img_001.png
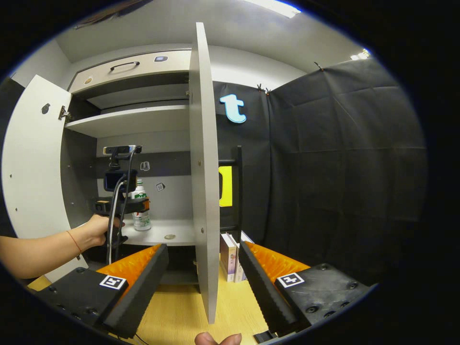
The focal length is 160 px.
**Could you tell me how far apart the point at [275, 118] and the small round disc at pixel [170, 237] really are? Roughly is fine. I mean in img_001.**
48 inches

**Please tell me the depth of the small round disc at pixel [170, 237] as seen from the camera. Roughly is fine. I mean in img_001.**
17 inches

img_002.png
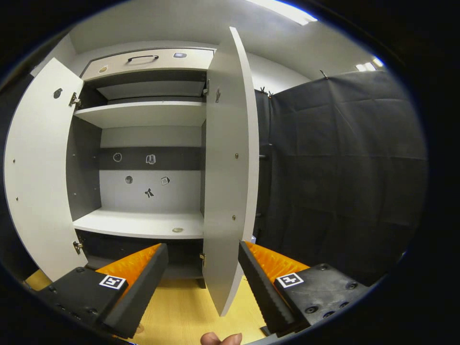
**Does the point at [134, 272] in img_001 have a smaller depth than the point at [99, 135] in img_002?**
yes

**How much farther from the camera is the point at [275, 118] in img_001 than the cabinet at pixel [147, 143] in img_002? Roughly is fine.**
22 inches

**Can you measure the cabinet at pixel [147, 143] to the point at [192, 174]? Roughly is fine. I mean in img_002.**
11 inches

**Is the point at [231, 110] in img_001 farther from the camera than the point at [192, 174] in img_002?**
yes

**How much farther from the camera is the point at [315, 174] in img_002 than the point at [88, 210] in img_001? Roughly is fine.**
19 inches

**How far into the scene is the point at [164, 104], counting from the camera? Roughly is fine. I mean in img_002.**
16 inches

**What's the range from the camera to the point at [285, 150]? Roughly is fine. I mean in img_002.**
45 inches

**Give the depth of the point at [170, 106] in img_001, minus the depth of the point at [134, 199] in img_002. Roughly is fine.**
-8 inches

